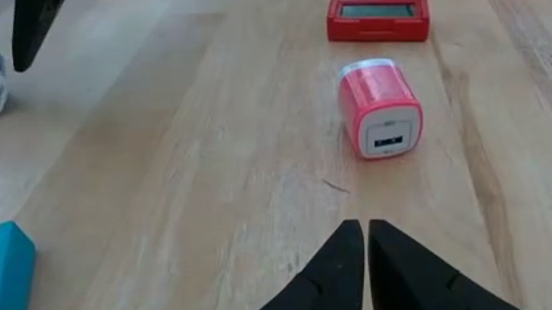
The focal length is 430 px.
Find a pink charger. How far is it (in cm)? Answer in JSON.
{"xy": [377, 101], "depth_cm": 16.8}
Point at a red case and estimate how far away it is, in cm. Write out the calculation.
Location: (363, 29)
Opposite edges: (327, 16), (429, 18)
Size in the image = sqrt((429 - 327)^2 + (18 - 16)^2) = 102 px
Physical size ≈ 6.1 cm
Distance = focal length * physical size / size in the image = 430 * 6.1 / 102 = 25.7 cm
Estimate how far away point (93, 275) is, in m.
0.150
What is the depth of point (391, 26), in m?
0.257
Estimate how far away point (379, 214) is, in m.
0.163
